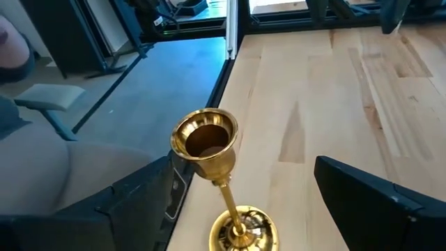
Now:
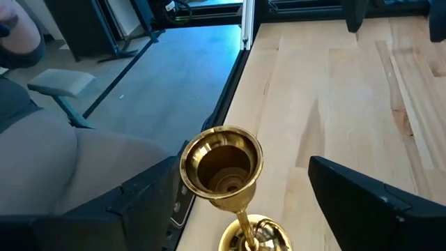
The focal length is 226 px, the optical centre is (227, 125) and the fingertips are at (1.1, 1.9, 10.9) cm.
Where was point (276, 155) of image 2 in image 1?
[261, 152]
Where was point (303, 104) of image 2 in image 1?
[284, 106]
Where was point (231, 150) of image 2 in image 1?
[214, 130]
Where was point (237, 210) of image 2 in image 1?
[221, 183]
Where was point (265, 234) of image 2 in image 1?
[253, 222]
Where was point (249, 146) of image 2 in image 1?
[227, 121]
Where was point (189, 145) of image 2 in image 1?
[179, 122]
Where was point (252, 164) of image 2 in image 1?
[229, 135]
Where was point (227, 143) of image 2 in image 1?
[210, 123]
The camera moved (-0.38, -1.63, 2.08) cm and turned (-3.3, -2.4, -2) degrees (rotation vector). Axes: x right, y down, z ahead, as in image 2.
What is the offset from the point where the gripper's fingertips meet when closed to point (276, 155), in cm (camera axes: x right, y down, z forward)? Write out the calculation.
Same point in image 1: (261, 152)
Lens distortion: small
Corrected for the turn = (261, 152) rotated by (3.3, 2.4, 2) degrees = (270, 140)
Shift in y = 140 - 155 = -15 px
Pixels from centre = 140 - 125 = 15 px
Depth = (focal length × move down - pixels from centre × move ahead) / shift = (226 × (-1.63) - 15 × 2.08) / (-15) = (-368.38 - 31.2) / (-15) = -399.58 / (-15) = 26.6 cm
Right of the camera = (x - centre x) × depth / focal length = (276 - 227) × 26.6 / 226 = 5.8 cm
Down from the camera = (y - centre y) × depth / focal length = (155 - 125) × 26.6 / 226 = 3.5 cm
From the fingertips = (right, down, depth) - fingertips = (5.8, 3.5, 26.6) - (1.1, 1.9, 10.9) = (4.7, 1.6, 15.7) cm
Would closing now pinch that exact spot? no
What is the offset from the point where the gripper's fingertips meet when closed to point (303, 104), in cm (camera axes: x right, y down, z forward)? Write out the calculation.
Same point in image 1: (284, 106)
Lens distortion: small
Corrected for the turn = (284, 106) rotated by (3.3, 2.4, 2) degrees = (295, 95)
Shift in y = 95 - 104 = -9 px, too small to triangulate
Depth ≈ 31.7 cm
Right of the camera = (x - centre x) × depth / focal length = (303 - 227) × 31.7 / 226 = 10.7 cm
Down from the camera = (y - centre y) × depth / focal length = (104 - 125) × 31.7 / 226 = -2.9 cm
From the fingertips = (right, down, depth) - fingertips = (10.7, -2.9, 31.7) - (1.1, 1.9, 10.9) = (9.6, -4.8, 20.8) cm
Would closing now pinch that exact spot? no
